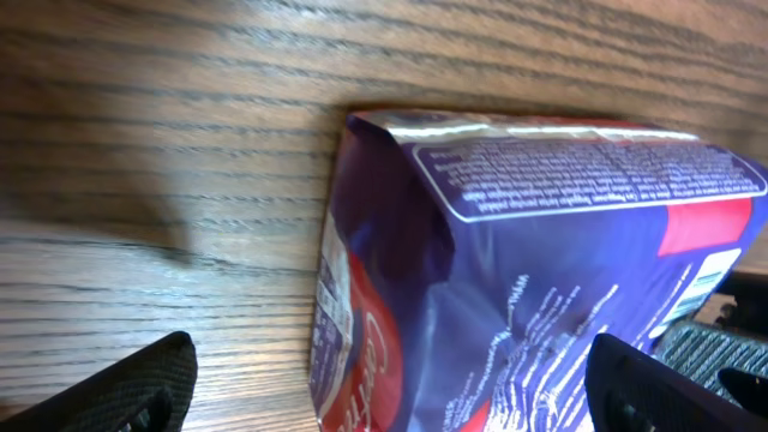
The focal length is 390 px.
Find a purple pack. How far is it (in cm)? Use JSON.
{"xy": [532, 233], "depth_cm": 7.3}
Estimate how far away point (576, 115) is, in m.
0.138
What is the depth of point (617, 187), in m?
0.087
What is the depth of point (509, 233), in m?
0.071
